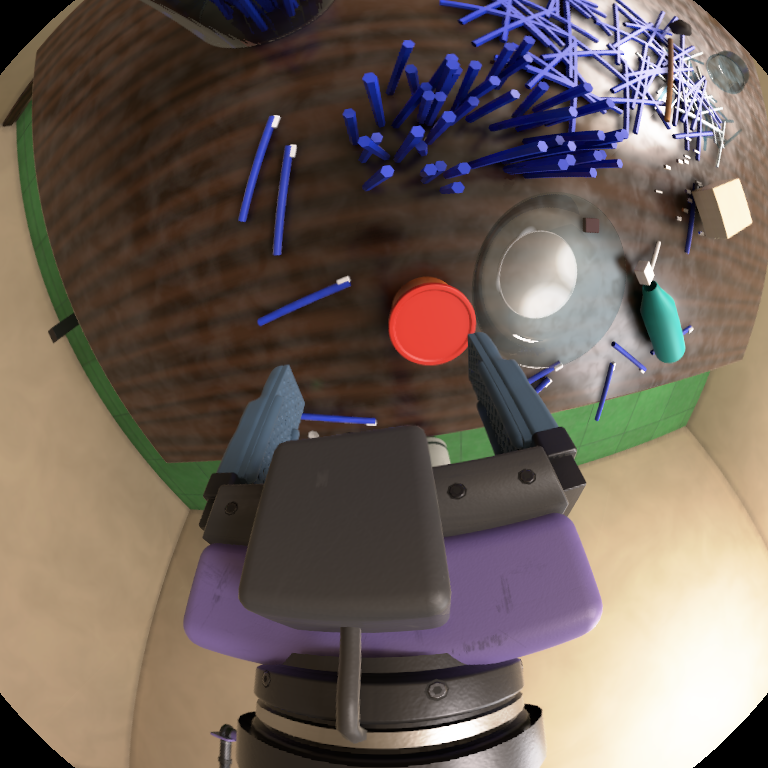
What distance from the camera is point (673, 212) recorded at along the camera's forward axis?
0.25 meters

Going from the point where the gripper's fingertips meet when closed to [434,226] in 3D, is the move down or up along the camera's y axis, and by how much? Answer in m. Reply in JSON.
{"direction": "up", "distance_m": 0.172}

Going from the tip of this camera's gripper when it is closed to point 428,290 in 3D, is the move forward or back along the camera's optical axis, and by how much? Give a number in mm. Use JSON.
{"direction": "forward", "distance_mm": 132}

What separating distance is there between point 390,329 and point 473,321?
91mm

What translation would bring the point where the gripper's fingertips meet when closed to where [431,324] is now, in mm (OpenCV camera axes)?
(53, -57, 155)

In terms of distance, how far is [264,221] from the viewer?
291 mm

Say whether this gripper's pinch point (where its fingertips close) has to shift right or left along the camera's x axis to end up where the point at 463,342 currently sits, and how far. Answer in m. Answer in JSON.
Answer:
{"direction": "right", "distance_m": 0.092}

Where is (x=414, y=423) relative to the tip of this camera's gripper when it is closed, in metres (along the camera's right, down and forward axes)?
(0.051, 0.070, 0.311)

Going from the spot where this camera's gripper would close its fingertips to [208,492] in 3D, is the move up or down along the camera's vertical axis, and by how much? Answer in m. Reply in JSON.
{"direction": "down", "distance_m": 0.045}

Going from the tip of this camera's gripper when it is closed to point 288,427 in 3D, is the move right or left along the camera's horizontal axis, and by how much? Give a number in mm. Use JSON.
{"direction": "left", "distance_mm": 45}

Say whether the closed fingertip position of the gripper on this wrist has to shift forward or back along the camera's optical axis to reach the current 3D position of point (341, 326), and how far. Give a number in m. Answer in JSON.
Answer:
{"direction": "forward", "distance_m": 0.214}

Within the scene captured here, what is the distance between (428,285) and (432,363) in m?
0.09

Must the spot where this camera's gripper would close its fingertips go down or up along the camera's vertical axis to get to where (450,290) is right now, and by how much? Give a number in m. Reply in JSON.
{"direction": "up", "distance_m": 0.089}

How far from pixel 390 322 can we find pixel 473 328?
3.62 inches

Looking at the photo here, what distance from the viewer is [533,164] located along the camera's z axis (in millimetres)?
187

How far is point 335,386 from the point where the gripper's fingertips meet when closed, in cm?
27.6

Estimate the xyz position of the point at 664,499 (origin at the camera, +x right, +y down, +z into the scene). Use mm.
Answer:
(1939, 798, 1286)

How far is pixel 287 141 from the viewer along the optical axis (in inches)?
9.36

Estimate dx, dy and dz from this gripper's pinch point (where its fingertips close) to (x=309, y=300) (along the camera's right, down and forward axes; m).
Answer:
(-0.088, -0.093, 0.183)

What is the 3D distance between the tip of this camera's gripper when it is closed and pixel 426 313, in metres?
0.17
